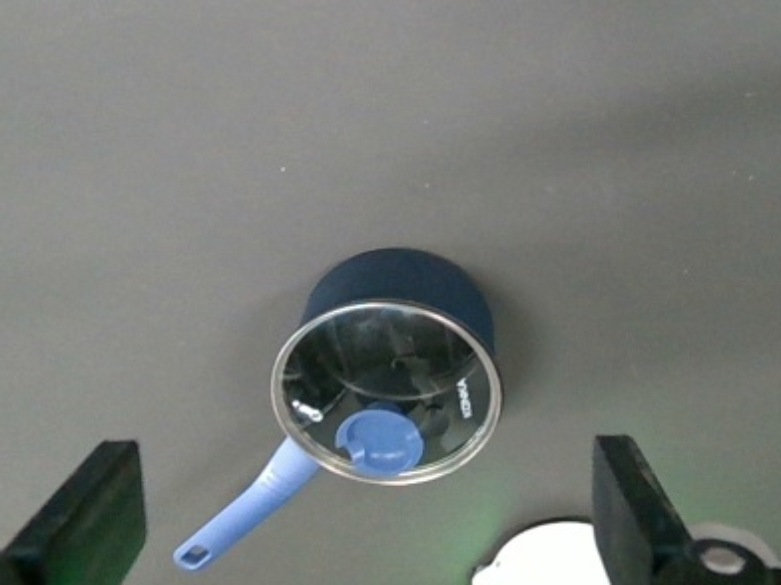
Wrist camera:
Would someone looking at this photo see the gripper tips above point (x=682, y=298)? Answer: No.
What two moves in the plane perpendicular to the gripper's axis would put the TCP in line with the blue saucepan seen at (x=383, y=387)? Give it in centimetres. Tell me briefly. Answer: It's 1.8 cm to the left and 12.1 cm down.
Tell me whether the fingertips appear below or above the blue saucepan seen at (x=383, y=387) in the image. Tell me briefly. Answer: The fingertips appear below the blue saucepan seen at (x=383, y=387) in the image.
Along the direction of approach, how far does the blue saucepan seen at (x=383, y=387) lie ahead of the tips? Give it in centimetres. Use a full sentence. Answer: The gripper's remaining advance to be level with the blue saucepan seen at (x=383, y=387) is 41.6 cm.
